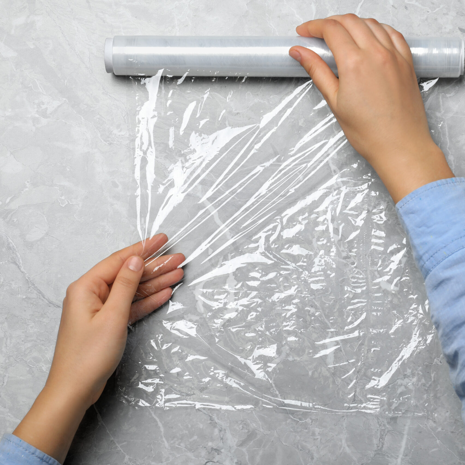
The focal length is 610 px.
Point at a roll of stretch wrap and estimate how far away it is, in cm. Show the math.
Location: (254, 55)
Endpoints: (103, 55), (463, 55)
Size in pixels = 463 − 103 = 360 px
Actual size ≈ 30.5 cm
Distance = focal length × actual size / size in pixels = 610 × 30.5 / 360 = 51.7 cm
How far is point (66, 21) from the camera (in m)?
0.558
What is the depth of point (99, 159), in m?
0.539
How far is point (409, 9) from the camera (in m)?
0.550
